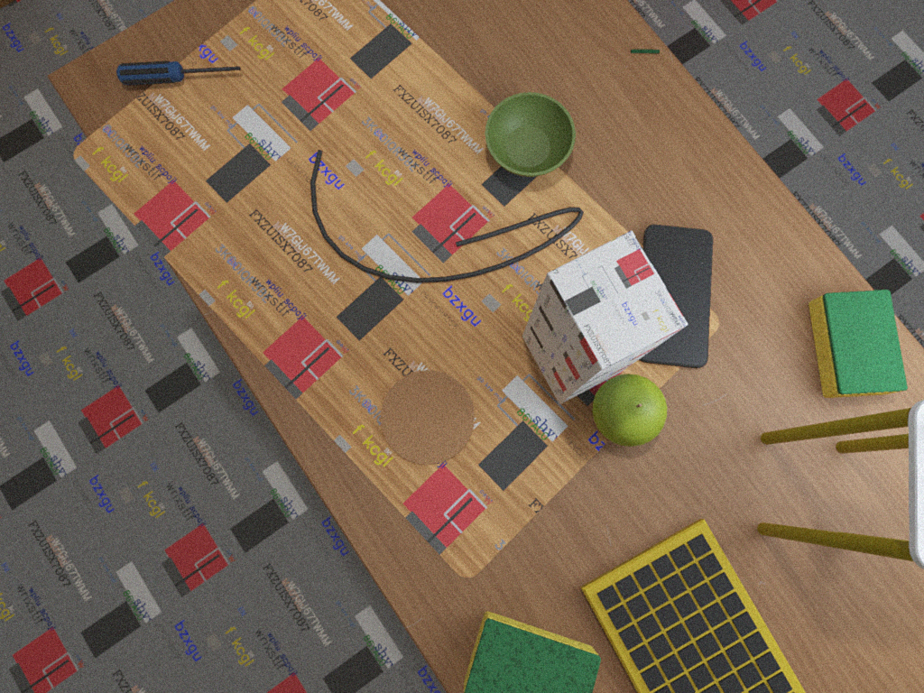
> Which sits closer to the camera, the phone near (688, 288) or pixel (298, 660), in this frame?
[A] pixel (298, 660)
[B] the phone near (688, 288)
[B]
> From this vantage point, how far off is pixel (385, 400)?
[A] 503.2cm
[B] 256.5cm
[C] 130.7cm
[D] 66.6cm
[D]
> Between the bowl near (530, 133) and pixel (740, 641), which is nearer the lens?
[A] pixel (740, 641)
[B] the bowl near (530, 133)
[A]
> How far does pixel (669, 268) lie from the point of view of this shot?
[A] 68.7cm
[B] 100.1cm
[A]
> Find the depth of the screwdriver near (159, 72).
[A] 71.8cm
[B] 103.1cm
[A]
